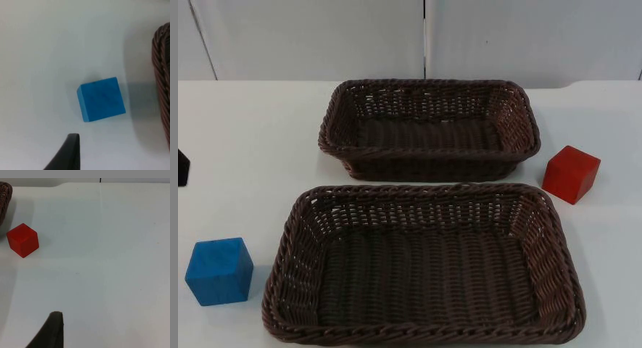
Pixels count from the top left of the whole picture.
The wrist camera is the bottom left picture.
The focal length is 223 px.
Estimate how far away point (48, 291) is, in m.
0.457
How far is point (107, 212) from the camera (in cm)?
62.6
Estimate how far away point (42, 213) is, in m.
0.622
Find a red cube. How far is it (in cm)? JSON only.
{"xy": [22, 239], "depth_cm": 48.9}
